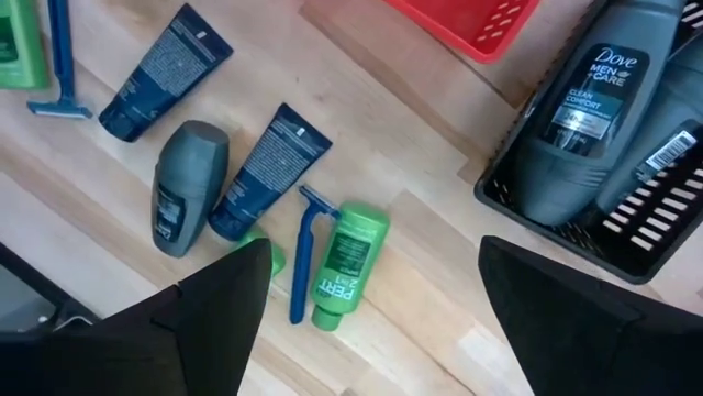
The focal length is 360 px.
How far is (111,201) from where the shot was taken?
296mm

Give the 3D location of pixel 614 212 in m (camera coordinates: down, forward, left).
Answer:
(0.011, 0.233, -0.174)

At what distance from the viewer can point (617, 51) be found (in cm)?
16.3

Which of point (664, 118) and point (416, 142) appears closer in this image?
point (664, 118)

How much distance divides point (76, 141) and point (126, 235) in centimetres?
8.6

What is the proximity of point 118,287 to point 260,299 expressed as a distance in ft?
0.949

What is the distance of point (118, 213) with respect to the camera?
297mm

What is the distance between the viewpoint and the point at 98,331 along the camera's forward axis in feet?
0.183

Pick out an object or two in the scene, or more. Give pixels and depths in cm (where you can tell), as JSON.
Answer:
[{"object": "grey oval bottle", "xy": [181, 187], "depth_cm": 23.9}, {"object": "dark mesh basket", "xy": [659, 235]}, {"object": "razor", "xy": [302, 259], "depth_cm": 26.3}]

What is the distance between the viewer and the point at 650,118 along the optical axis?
193 millimetres

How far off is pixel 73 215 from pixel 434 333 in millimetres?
319

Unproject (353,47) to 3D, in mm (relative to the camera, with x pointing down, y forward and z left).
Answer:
(-101, 243, -3)

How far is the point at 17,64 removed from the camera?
251 mm

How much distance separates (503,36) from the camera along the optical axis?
0.587 ft

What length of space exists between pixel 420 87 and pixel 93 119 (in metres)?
0.253

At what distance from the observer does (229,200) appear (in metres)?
0.254

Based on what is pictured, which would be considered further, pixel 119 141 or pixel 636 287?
pixel 119 141

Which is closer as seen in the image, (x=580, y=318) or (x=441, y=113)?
(x=580, y=318)
